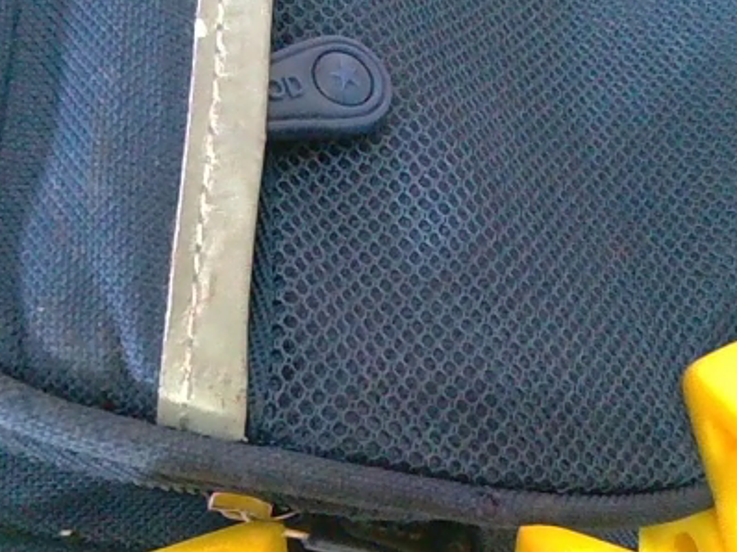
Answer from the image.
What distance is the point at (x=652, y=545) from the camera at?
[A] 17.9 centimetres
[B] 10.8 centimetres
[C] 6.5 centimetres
B
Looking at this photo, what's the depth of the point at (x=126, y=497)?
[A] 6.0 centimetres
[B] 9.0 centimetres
B
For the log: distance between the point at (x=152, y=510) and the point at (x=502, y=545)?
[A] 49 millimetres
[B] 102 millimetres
A
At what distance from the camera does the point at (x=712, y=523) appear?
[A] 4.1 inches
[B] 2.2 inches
A
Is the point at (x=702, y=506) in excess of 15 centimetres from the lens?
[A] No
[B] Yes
A
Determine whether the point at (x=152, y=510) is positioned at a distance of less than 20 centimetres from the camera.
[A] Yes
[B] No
A
